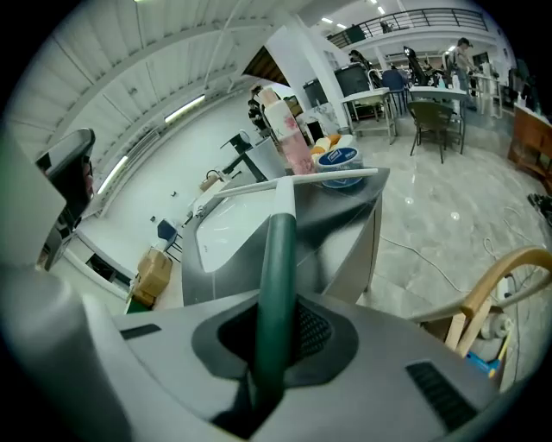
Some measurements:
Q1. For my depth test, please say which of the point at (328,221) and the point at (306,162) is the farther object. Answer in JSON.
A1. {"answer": "point at (306,162)"}

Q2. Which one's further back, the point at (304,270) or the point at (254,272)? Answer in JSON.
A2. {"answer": "point at (254,272)"}

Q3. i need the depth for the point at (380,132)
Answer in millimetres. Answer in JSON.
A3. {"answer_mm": 1864}

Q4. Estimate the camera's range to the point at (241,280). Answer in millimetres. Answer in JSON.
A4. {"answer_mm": 186}

